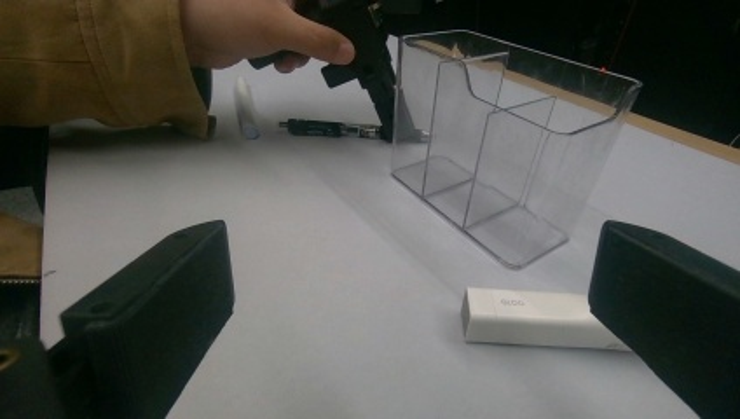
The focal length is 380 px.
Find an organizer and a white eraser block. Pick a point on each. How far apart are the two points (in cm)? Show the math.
Organizer: at (510, 156), depth ≈ 19.2 cm
White eraser block: at (515, 318), depth ≈ 16.8 cm
Difference in the image plane ≈ 7.6 cm
Depth difference = 19.2 - 16.8 = 2.4 cm
Total distance = √(difference in the image plane² + depth difference²) = √(7.6² + 2.4²) = 8.0 cm
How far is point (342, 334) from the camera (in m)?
0.182
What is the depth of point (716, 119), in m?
1.467
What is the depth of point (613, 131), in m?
0.191
